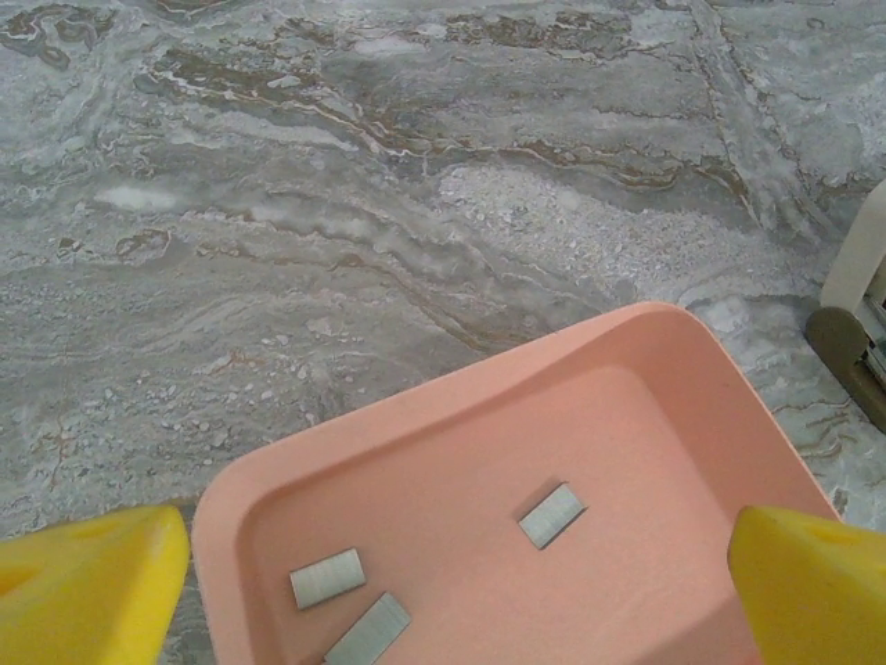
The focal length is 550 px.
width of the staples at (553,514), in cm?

1.3 cm

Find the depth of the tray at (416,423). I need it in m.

0.196 m

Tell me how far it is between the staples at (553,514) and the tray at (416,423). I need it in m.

0.061 m

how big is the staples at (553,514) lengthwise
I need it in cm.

2.4 cm

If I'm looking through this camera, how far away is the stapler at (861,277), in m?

0.219 m

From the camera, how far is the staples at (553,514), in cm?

20.0 cm

